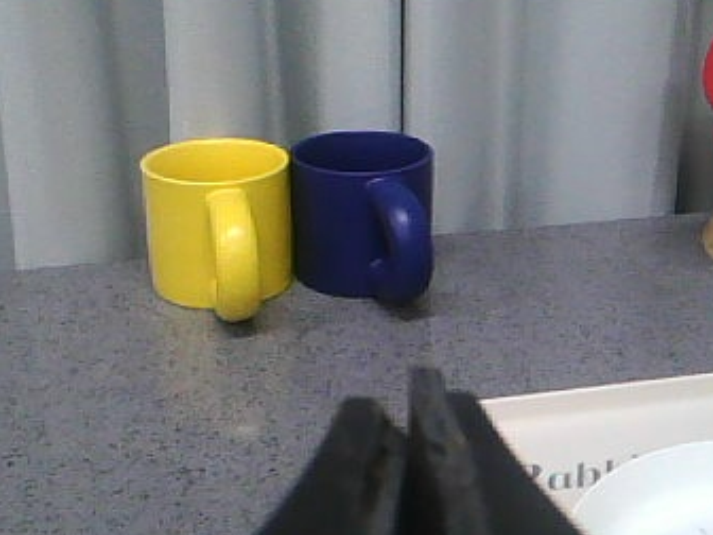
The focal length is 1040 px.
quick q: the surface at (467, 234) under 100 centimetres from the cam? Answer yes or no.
yes
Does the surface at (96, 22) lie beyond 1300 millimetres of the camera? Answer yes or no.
no
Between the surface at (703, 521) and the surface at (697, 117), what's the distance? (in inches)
15.4 inches
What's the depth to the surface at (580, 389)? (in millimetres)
500 millimetres
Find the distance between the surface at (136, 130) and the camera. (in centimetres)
69.9 centimetres
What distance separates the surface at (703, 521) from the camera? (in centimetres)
42.3 centimetres
